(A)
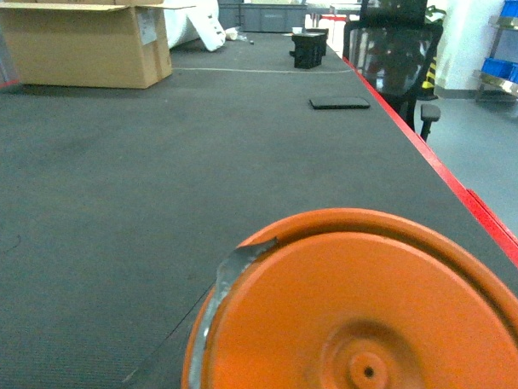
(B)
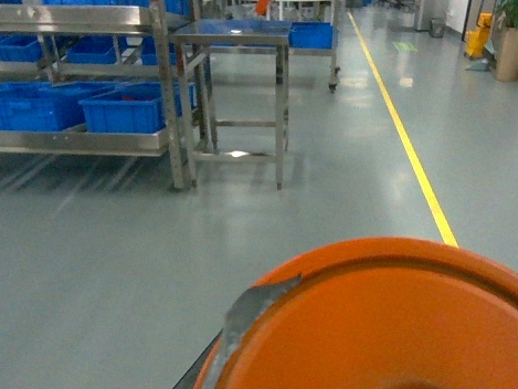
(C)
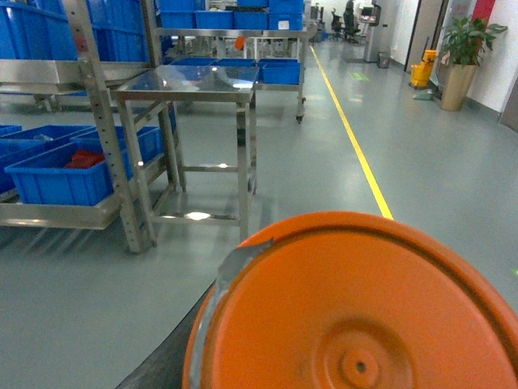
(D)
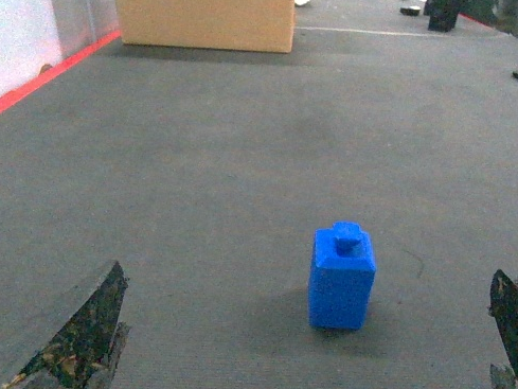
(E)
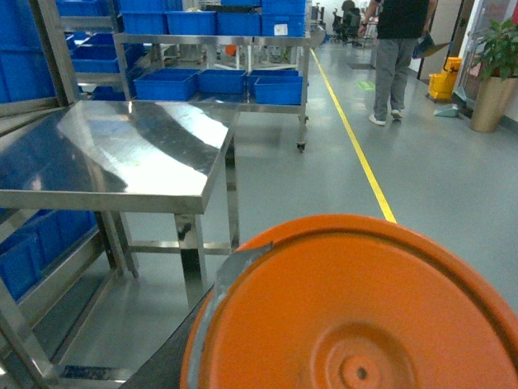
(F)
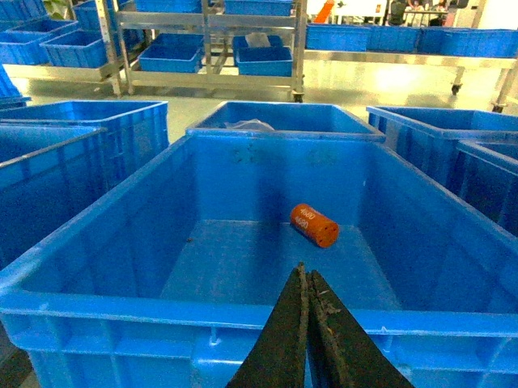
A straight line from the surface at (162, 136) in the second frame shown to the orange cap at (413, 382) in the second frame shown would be 218.1 centimetres long.
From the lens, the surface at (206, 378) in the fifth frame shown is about 10.4 centimetres away.
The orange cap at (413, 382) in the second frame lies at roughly 9.0 centimetres from the camera.
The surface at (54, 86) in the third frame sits 104.9 centimetres from the camera.
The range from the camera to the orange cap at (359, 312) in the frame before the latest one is 12.0 centimetres.
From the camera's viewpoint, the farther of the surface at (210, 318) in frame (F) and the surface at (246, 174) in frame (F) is the surface at (246, 174) in frame (F).
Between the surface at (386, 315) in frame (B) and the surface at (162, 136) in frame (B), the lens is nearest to the surface at (386, 315) in frame (B).
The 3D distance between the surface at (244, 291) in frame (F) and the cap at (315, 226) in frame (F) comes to 15.7 centimetres.
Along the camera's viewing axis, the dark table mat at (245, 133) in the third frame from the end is 69.1 centimetres out.
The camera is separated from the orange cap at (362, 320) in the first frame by 10.2 centimetres.
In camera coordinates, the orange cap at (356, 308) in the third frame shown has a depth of 8.9 centimetres.
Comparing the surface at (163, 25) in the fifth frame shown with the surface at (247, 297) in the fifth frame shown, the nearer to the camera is the surface at (247, 297) in the fifth frame shown.
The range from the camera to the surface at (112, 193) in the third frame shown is 143.8 centimetres.
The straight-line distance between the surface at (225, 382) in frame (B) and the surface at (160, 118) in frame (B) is 223.5 centimetres.
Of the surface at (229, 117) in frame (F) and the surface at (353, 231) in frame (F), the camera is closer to the surface at (353, 231) in frame (F).
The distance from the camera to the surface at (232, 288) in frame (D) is 39.7 centimetres.
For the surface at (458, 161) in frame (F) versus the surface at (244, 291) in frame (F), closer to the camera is the surface at (244, 291) in frame (F).
